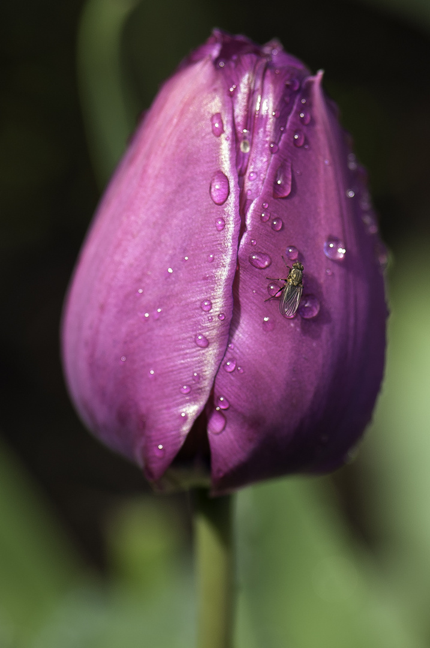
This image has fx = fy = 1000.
Input: Estimate the camera's range to the purple tulip.
Output: 11.7 centimeters
Input: What distance separates the tulip petal at pixel column 157, row 276 from the purple tulip at pixel column 215, row 287?
Output: 0.8 centimeters
Input: Length of the straight line joining the fly at pixel column 289, row 290 and pixel column 268, row 461?
Output: 2.2 centimeters
Input: Report the depth value at the fly.
Output: 11.7 centimeters
Input: Is the tulip petal at pixel column 157, row 276 at less than 20 centimeters from the camera? Yes or no?
Output: Yes
